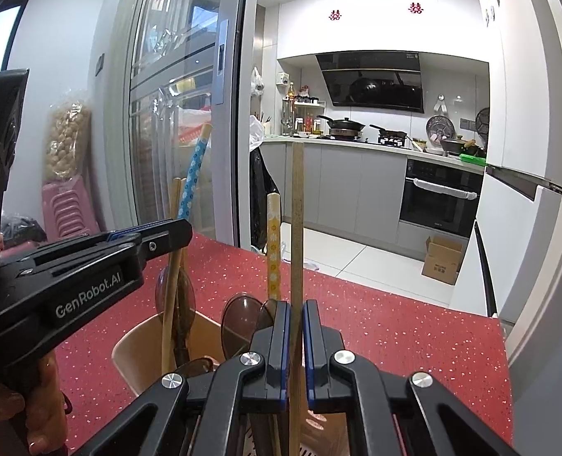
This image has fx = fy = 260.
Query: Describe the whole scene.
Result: A black gripper is in front of a pale holder filled with chopsticks and other utensils on a red speckled surface. Behind it, an open doorway leads to a kitchen with grey lower cabinets, a stove, a built-in oven and a black range hood. A cardboard box sits on the white tiled floor.
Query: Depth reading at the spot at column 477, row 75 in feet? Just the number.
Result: 4.4
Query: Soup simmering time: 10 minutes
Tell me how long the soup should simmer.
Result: The soup should simmer for 10 minutes.
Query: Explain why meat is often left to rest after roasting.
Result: Resting lets the juices settle back into the meat, so it stays moister when cut.
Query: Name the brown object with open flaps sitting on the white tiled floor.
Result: A cardboard box
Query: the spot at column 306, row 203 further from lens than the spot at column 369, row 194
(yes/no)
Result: yes
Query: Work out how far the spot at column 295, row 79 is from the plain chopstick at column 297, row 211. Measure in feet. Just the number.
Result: 8.8
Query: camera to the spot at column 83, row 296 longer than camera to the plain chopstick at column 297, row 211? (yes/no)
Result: no
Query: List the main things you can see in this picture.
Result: There is a black gripper, a holder with chopsticks and other utensils, a red speckled surface, a glass-paneled door, a stove, a range hood, an oven and a cardboard box.
